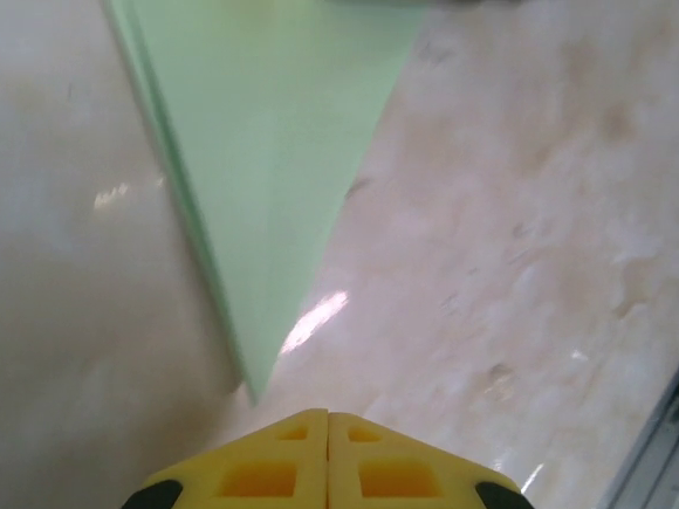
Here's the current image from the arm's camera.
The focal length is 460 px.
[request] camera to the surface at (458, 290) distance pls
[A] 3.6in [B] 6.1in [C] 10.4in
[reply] B
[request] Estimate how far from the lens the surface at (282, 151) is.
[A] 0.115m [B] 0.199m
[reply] A
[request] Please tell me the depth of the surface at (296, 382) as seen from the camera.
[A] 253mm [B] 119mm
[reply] B
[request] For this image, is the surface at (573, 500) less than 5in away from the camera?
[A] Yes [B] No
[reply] B
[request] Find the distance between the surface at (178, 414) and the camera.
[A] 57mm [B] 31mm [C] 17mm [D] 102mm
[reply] D
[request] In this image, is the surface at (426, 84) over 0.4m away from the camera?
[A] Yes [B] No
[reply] B
